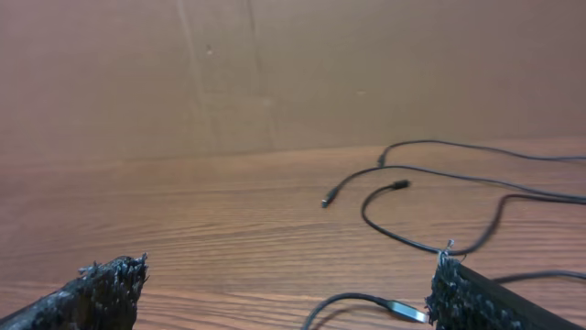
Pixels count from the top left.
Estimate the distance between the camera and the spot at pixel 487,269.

roughly 302 millimeters

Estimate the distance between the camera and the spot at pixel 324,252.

roughly 358 millimeters

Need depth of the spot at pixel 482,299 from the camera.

roughly 73 millimeters

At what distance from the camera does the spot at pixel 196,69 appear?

roughly 612 millimeters

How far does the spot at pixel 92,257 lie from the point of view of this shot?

roughly 409 millimeters

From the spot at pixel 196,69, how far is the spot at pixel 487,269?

roughly 588 millimeters

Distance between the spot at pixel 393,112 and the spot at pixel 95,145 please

roughly 708 millimeters

